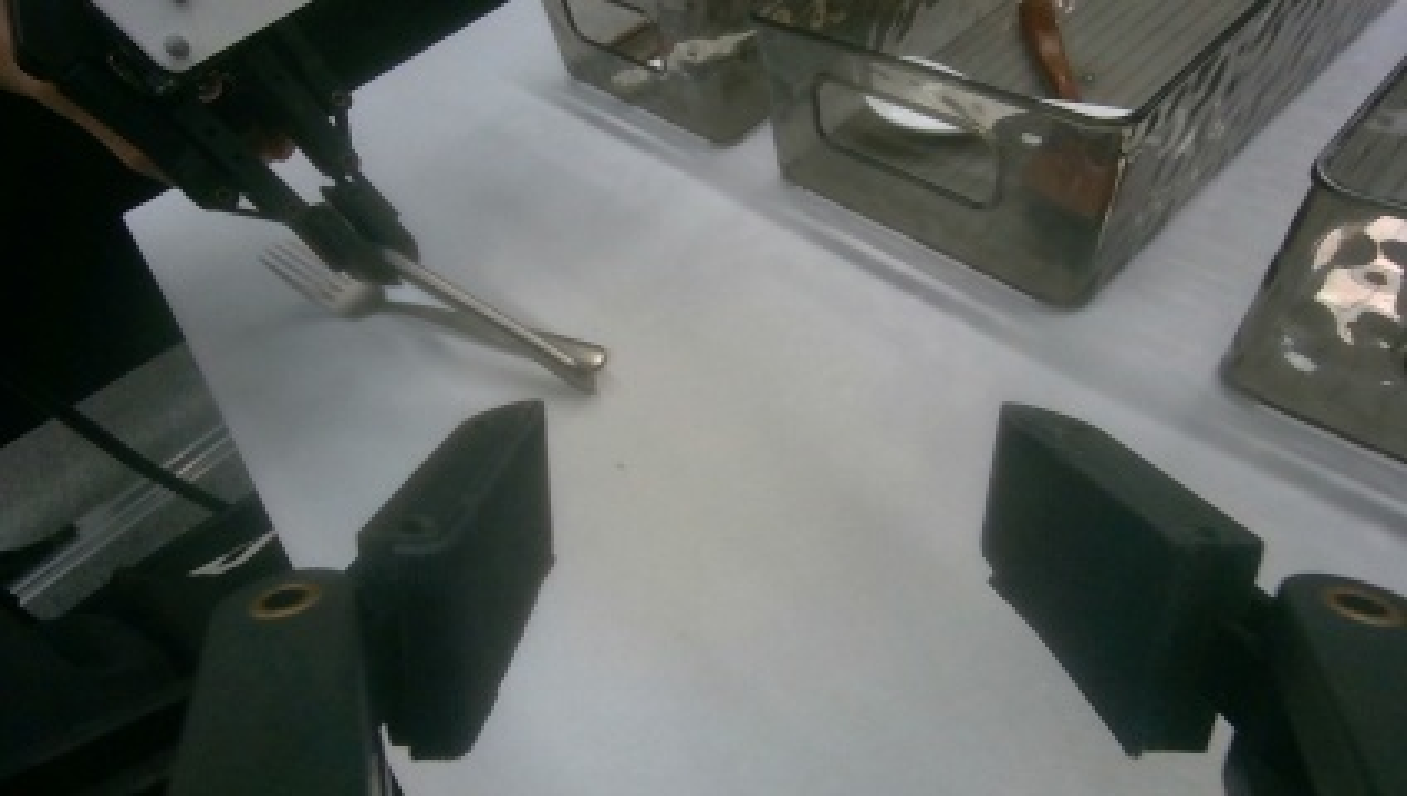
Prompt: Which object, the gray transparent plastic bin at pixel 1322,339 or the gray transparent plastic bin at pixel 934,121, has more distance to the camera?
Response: the gray transparent plastic bin at pixel 934,121

